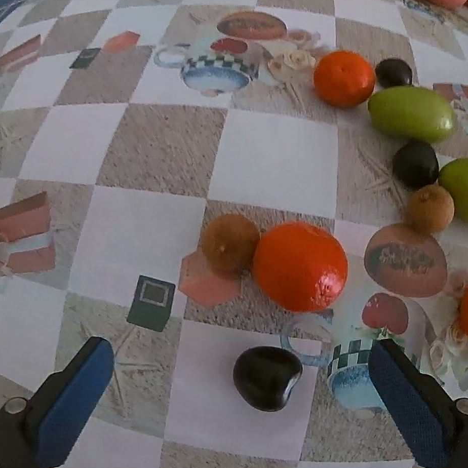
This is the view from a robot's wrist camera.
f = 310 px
the orange fruit @ (300, 263) measured width = 3.8 cm
lens-to-brown kiwi @ (229, 240) distance = 13.2 cm
